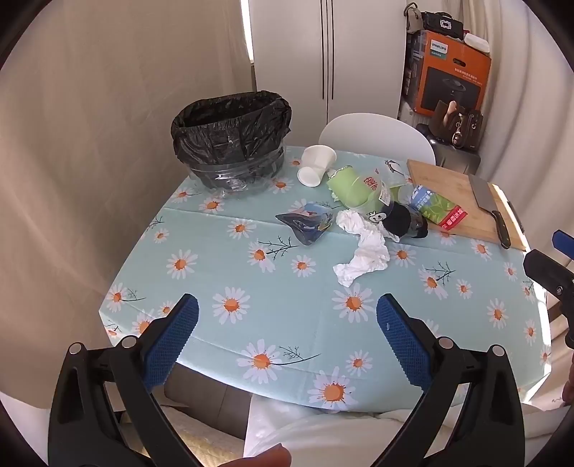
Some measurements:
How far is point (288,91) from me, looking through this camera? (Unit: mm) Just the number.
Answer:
1295
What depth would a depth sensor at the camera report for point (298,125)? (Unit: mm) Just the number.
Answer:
1488
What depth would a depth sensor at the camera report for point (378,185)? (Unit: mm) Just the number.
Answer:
369
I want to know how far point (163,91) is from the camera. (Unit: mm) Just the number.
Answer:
554
